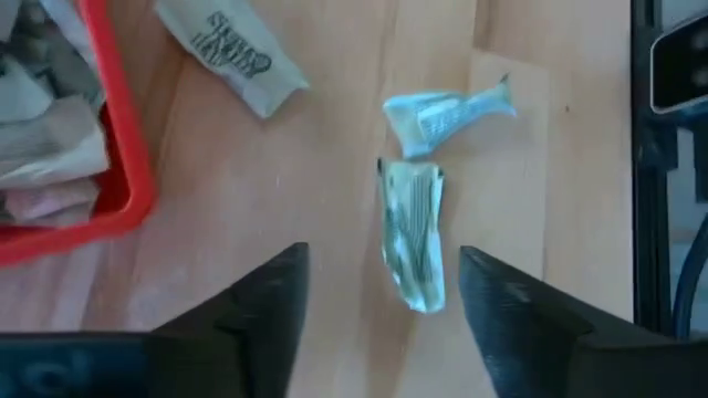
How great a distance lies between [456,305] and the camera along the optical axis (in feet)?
0.50

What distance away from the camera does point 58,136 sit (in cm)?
11.8

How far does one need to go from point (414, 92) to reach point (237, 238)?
0.330 ft

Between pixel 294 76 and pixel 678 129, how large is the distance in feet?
0.63

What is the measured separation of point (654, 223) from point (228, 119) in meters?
0.21

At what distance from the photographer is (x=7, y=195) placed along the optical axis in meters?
0.12

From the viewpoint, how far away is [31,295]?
0.12m

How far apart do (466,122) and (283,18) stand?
9.4cm

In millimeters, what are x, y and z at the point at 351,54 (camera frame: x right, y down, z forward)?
(-3, -67, 161)

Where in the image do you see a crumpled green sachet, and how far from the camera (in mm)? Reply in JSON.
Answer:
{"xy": [413, 234], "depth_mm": 150}

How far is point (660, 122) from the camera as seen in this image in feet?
0.58

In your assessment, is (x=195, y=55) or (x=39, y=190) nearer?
(x=39, y=190)

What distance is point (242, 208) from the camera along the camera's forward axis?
0.456ft

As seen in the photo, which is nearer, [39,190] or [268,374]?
[268,374]

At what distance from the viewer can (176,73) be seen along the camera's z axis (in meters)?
0.14

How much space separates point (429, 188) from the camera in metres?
0.15

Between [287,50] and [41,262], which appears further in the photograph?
[287,50]

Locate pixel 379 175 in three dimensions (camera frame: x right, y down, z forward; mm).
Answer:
(10, -12, 154)
